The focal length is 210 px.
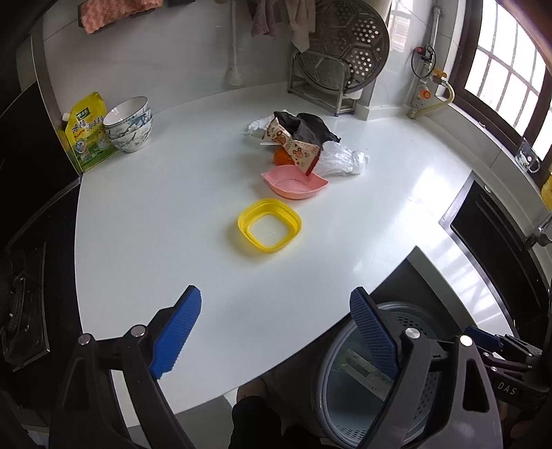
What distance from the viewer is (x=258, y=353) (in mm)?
191

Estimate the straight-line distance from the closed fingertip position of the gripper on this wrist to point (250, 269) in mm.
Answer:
119

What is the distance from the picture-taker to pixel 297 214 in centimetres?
29.6

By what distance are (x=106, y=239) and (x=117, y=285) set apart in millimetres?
89

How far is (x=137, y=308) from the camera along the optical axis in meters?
0.204

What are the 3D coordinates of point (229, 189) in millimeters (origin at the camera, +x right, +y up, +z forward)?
(-72, 64, 317)

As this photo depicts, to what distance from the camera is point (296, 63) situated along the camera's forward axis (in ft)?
1.637

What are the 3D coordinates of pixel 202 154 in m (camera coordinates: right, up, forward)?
(-0.140, 0.147, 0.370)

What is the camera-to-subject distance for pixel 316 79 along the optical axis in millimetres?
486

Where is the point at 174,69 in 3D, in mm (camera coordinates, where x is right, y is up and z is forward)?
(-252, 402, 364)

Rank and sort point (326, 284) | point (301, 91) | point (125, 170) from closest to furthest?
point (326, 284), point (125, 170), point (301, 91)

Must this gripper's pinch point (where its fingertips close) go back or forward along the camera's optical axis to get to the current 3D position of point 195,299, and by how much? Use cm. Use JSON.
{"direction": "back", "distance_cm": 2.5}

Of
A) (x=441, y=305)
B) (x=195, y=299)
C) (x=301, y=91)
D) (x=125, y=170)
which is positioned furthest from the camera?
(x=301, y=91)

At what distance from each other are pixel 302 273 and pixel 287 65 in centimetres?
64.0

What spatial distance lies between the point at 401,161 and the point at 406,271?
254 millimetres

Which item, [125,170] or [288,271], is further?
[125,170]

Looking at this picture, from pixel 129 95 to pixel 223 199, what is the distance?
396 millimetres

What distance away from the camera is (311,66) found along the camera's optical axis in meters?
0.472

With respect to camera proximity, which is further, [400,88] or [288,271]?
[400,88]

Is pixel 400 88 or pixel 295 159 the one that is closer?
pixel 295 159

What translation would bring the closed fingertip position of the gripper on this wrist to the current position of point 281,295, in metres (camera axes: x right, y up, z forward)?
(0.007, -0.037, 0.098)

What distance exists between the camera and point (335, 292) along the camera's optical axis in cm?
23.3

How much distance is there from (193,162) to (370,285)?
1.162 ft

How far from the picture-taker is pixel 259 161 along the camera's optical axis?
36.0 cm

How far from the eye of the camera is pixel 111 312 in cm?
19.5

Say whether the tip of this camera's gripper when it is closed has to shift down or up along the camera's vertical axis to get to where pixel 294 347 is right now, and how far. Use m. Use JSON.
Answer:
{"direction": "down", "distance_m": 0.086}

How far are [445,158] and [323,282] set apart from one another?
1.909ft
